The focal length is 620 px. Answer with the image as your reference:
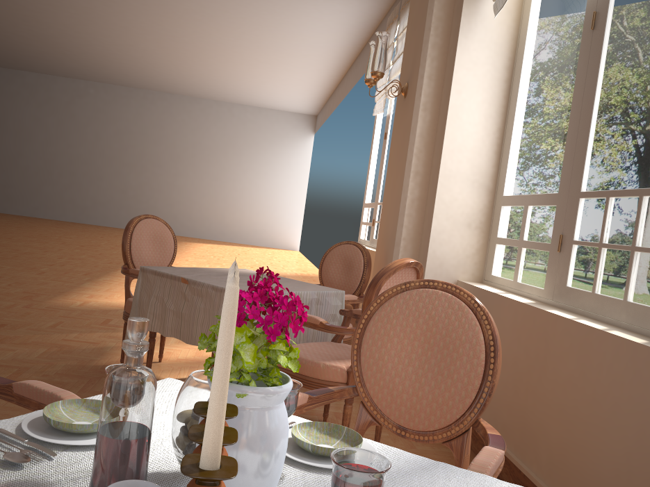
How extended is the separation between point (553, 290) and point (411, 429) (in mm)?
1489

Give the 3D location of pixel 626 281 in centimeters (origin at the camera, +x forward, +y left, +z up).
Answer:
(227, -111, -14)

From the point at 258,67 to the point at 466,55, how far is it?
391 inches

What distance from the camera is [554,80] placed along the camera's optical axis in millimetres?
3076

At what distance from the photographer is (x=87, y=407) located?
100 cm

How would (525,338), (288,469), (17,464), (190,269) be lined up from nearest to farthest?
(17,464)
(288,469)
(525,338)
(190,269)

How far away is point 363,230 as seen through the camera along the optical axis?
7741mm

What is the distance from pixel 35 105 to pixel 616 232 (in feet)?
58.2

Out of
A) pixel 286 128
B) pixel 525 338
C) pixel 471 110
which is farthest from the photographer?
pixel 286 128

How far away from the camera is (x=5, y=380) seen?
53.2 inches

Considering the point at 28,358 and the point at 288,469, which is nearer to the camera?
the point at 288,469

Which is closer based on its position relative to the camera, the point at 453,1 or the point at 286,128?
the point at 453,1

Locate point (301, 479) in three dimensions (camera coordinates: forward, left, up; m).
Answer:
(0.88, 0.03, -0.34)

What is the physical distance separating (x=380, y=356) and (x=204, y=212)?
16.6 m

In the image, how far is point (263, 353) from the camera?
705 mm

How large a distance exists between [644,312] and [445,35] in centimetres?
220

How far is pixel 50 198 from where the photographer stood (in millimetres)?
17273

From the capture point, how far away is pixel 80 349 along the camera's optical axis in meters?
3.99

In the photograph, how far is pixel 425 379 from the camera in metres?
1.55

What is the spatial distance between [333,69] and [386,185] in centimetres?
850

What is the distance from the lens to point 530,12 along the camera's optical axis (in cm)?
346

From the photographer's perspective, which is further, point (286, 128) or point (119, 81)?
point (286, 128)

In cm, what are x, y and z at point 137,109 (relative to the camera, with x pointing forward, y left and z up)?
(1741, 532, 380)
